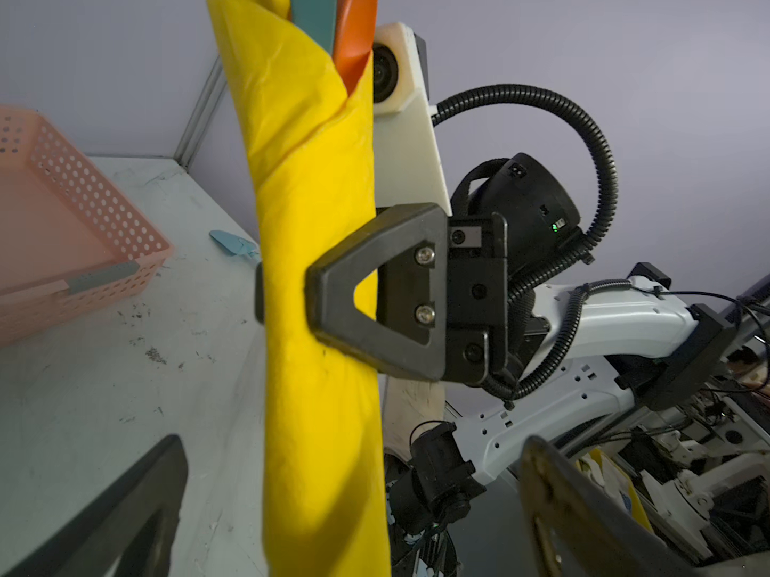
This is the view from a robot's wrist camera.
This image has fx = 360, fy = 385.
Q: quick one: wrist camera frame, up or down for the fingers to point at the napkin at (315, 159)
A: up
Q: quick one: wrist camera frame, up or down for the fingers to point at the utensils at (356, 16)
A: up
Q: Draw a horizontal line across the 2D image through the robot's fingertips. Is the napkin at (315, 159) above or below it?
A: above
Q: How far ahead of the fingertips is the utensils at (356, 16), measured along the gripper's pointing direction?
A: around 6.7 cm
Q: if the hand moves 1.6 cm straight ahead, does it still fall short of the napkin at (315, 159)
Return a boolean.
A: true
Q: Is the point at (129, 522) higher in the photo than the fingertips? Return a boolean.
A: false
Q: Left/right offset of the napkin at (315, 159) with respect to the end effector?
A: left: 1.0 cm
